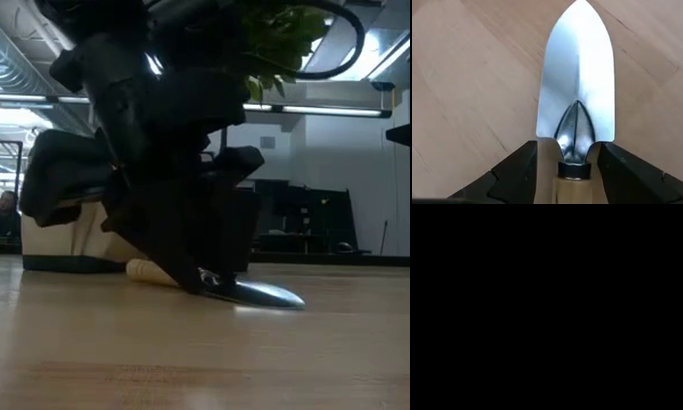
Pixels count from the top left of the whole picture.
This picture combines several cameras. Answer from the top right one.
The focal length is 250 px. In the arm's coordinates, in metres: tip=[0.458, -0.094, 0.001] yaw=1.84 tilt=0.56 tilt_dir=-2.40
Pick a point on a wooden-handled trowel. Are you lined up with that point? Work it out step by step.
Wooden-handled trowel: at (575, 114)
Going straight down, the gripper lands at: (568, 151)
Error right in the picture ≈ 0.005 m
Error up in the picture ≈ 0.016 m
Picture right, in the arm's axes = (cos(yaw), sin(yaw)) = (cos(1.84), sin(1.84)) = (-0.266, 0.964)
Picture up, in the arm's axes = (-sin(yaw), cos(yaw)) = (-0.964, -0.266)
Move = error right × picture right + error up × picture up = 0.005 × (-0.266, 0.964) + 0.016 × (-0.964, -0.266) = (-0.017, 0.001) m
Target = tip + move = (0.458, -0.094) + (-0.017, 0.001) = (0.441, -0.093) m
Distance to move = √((-0.017)² + 0.001²) = 0.017 m
Lined up (within 0.02 m)? 0.017 < 0.02, so yes
